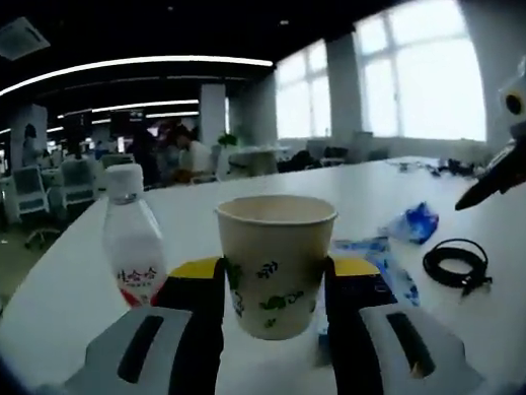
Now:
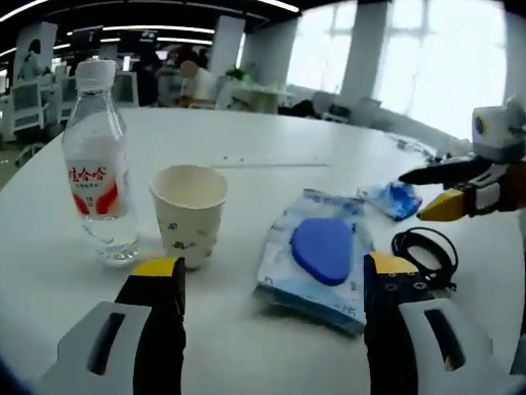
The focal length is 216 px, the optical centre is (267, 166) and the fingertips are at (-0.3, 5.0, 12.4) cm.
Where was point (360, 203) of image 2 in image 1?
[384, 240]
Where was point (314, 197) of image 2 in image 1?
[343, 246]
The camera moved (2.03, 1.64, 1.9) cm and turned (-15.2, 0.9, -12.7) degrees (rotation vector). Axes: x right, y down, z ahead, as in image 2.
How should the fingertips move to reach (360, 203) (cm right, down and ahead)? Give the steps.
Match in image 1: (384, 240)
Lens distortion: too large to triangulate
Estimated depth ≈ 30.9 cm
Right of the camera ≈ 14.3 cm
Down from the camera ≈ 5.7 cm
From the fingertips = (right, down, depth) - fingertips = (14.3, 5.7, 30.9) - (-0.3, 5.0, 12.4) = (14.6, 0.7, 18.5) cm
If I closed now, would that point be between the fingertips? no
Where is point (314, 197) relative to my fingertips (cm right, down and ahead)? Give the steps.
Match in image 1: (343, 246)
Lens distortion: too large to triangulate
Estimated depth ≈ 32.1 cm
Right of the camera = (x - centre x) * depth / focal length = (314 - 267) * 32.1 / 216 = 7.0 cm
Down from the camera = (y - centre y) * depth / focal length = (197 - 166) * 32.1 / 216 = 4.6 cm
From the fingertips = (right, down, depth) - fingertips = (7.0, 4.6, 32.1) - (-0.3, 5.0, 12.4) = (7.3, -0.4, 19.7) cm
If I closed now, would that point be between the fingertips? no
